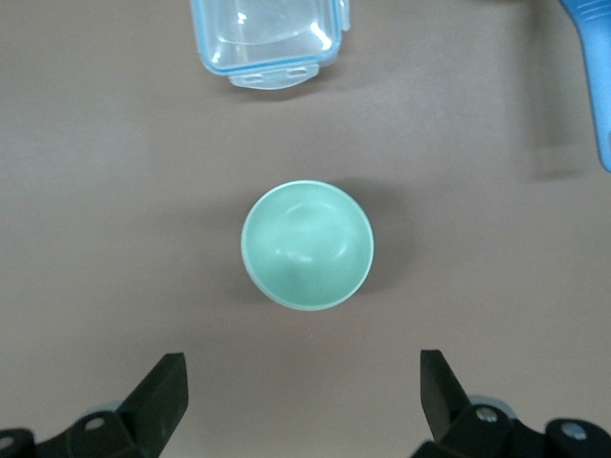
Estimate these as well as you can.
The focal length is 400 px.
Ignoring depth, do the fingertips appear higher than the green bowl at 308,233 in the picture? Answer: no
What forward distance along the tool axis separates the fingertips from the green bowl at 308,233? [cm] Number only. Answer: 28.2
